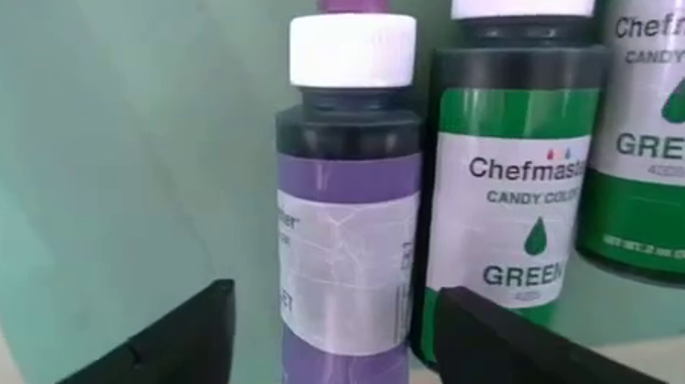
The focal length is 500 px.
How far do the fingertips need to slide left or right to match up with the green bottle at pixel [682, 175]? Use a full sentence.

The off-center distance of the green bottle at pixel [682, 175] from the gripper centerline is 7.0 centimetres to the right.

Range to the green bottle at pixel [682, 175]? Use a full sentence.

Judging by eye, the green bottle at pixel [682, 175] is 10.0 centimetres from the camera.

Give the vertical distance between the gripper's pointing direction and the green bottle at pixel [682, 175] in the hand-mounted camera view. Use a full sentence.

Relative to where the jaws point in the wrist view, the green bottle at pixel [682, 175] is 2.9 centimetres up.

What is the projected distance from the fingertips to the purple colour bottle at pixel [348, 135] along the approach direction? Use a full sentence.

The axial distance from the jaws to the purple colour bottle at pixel [348, 135] is 0.8 centimetres.

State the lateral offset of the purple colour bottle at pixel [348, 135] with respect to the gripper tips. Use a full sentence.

The lateral move that lines the hand up with the purple colour bottle at pixel [348, 135] is 0.2 centimetres to the right.

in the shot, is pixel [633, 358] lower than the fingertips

Yes.

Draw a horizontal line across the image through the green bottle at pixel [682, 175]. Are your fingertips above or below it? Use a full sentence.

In the image, the fingertips are below the green bottle at pixel [682, 175].

